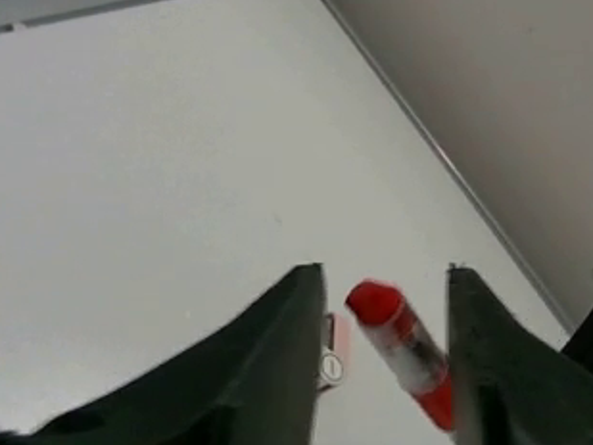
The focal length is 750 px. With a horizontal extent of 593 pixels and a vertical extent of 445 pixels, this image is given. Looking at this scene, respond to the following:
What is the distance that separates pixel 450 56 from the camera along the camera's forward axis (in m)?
0.89

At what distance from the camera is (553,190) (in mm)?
880

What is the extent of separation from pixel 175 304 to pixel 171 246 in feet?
0.15

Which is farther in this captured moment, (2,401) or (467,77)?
(467,77)

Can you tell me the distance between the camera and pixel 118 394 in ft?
0.30

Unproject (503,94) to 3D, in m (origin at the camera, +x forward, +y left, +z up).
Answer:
(0.867, -0.247, 0.152)

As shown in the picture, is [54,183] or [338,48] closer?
[54,183]

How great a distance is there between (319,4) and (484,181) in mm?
297

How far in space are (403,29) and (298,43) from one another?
18.7cm

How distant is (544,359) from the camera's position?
0.09 m

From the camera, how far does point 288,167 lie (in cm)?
67.4

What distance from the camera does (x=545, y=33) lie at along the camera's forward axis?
2.656 ft

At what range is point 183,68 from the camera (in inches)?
25.63

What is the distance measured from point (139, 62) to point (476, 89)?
1.410ft

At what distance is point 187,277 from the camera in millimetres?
550

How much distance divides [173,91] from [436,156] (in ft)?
1.09

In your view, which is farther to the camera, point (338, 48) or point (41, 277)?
point (338, 48)

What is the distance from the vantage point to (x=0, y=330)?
0.45 meters

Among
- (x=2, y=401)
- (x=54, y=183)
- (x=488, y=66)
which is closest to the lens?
(x=2, y=401)

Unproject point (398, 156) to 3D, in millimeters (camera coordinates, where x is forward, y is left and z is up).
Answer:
(790, -109, 70)

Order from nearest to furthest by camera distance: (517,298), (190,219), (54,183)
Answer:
(54,183) < (190,219) < (517,298)

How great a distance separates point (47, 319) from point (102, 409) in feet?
1.35

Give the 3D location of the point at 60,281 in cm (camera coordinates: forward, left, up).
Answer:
(49.1, 14.3, -3.5)
